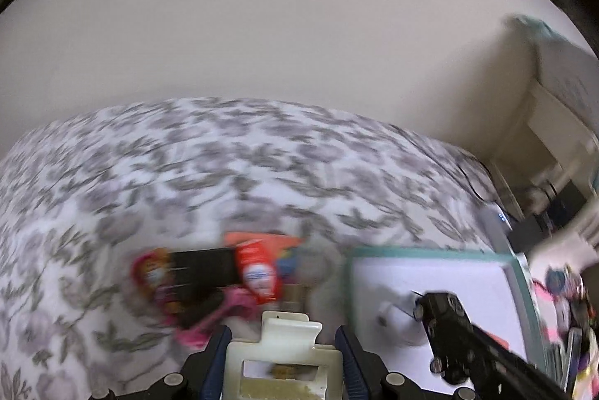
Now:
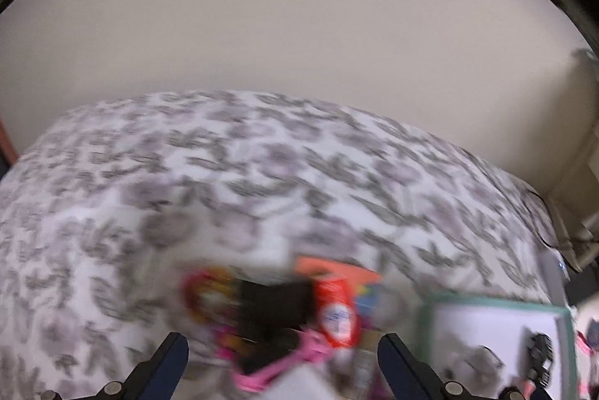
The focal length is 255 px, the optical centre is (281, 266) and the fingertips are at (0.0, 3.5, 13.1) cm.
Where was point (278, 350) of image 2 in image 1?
[209, 307]
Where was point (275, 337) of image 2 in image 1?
[205, 296]
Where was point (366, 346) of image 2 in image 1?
[289, 298]
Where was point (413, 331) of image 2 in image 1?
[339, 285]
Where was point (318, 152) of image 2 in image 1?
[246, 145]
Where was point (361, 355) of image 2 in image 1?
[285, 306]
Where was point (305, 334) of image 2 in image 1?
[230, 291]
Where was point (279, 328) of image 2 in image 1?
[208, 288]
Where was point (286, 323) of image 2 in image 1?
[214, 284]
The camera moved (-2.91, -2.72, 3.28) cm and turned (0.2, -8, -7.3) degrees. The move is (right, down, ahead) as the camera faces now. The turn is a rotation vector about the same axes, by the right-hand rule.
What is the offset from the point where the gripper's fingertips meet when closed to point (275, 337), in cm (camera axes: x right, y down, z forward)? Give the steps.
Same point in image 1: (205, 296)
Lens distortion: small
With the camera's turn undone = (205, 296) rotated by (-0.2, 8, 7.3) degrees = (239, 289)
Shift in y = 289 - 337 = -48 px
Pixels from centre = 289 - 266 = 23 px
Depth = (focal length · move down - pixels from centre · move ahead) / shift = (255 · (-2.72) - 23 · 3.28) / (-48) = (-693.6 - 75.44) / (-48) = -769.04 / (-48) = 16.0 cm
Right of the camera = (x - centre x) · depth / focal length = (275 - 281) · 16.0 / 255 = -0.4 cm
Down from the camera = (y - centre y) · depth / focal length = (337 - 266) · 16.0 / 255 = 4.5 cm
Offset = (right, down, depth) - fingertips = (-0.4, 4.5, 16.0) - (0.0, 3.5, 13.1) = (-0.4, 1.0, 2.9) cm
Between the fingers? no
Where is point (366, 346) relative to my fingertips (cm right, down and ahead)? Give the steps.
Same point in image 1: (289, 298)
Lens distortion: too large to triangulate
Estimated depth ≈ 16.1 cm
Right of the camera ≈ 5.8 cm
Down from the camera ≈ 5.5 cm
Offset = (right, down, depth) - fingertips = (5.8, 5.5, 16.1) - (0.0, 3.5, 13.1) = (5.8, 2.0, 3.0) cm
Between the fingers? no
